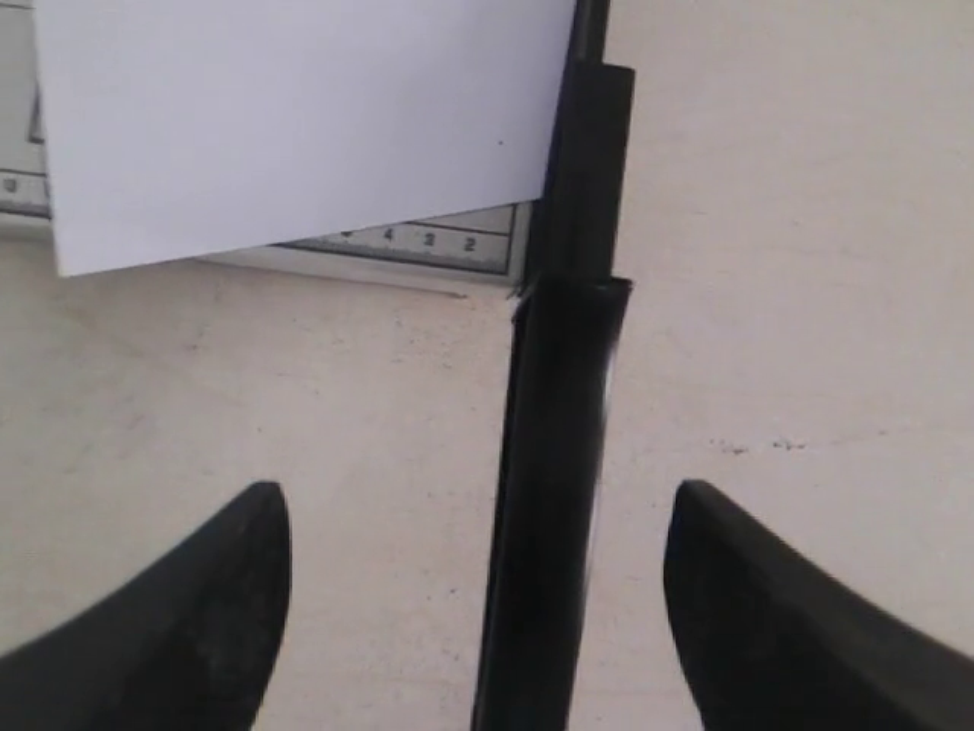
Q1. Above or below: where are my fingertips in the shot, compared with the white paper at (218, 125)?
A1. below

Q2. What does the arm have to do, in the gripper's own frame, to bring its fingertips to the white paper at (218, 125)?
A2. left by 6.4 cm / up by 5.5 cm / forward by 9.2 cm

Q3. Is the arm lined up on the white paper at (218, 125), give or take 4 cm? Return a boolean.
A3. false

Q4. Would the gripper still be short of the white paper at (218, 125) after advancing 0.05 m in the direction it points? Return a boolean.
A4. true

